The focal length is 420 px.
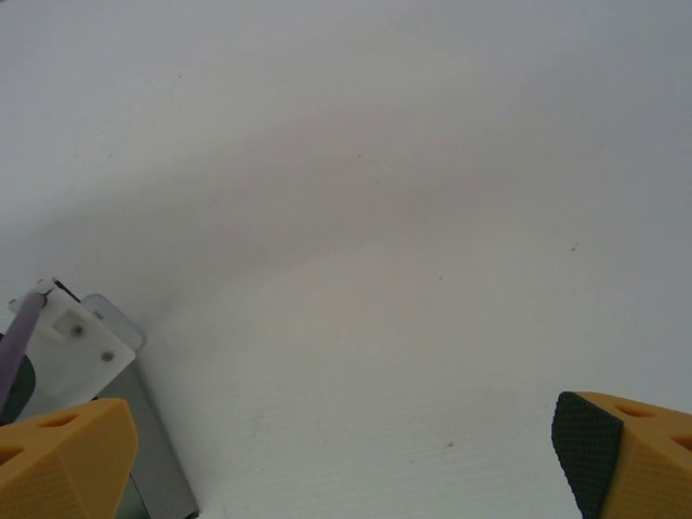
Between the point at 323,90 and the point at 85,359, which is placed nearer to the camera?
the point at 85,359

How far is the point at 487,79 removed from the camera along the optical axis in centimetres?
28.9

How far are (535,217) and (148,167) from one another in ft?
0.955

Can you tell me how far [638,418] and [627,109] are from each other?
0.254m

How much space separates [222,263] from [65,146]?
0.650 feet

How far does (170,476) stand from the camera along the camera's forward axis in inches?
10.63

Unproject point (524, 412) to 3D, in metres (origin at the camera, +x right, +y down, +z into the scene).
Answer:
(0.099, 0.086, 0.234)

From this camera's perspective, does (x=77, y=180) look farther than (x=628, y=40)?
Yes

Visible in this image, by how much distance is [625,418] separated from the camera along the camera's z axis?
7.6 centimetres

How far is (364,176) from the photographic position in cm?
29.2

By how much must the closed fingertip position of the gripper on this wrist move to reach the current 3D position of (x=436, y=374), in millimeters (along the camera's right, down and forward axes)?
(51, 33, 156)

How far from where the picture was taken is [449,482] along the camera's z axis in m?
0.234

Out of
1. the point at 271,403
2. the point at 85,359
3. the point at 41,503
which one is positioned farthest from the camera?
the point at 271,403

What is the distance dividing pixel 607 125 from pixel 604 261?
0.288ft

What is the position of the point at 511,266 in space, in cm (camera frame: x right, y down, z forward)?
(9.9, 0.5, 25.5)

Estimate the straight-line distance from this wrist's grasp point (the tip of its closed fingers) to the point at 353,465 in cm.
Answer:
17.6

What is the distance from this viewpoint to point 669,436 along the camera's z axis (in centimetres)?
7.1

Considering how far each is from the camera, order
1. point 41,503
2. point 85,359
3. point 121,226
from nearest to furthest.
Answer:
point 41,503 < point 85,359 < point 121,226

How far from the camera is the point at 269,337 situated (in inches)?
10.97

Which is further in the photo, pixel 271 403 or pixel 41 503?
pixel 271 403

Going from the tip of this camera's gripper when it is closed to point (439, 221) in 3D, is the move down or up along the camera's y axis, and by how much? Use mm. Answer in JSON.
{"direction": "up", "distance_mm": 60}

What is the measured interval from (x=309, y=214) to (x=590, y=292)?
7.15 inches

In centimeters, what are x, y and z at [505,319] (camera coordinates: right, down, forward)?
(9.3, 3.6, 24.8)

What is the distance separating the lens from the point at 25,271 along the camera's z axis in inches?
13.40

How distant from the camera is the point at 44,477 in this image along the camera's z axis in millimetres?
67

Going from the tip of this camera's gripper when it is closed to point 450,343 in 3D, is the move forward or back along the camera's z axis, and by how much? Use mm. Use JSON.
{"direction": "forward", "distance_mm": 158}

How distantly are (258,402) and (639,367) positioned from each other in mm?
222
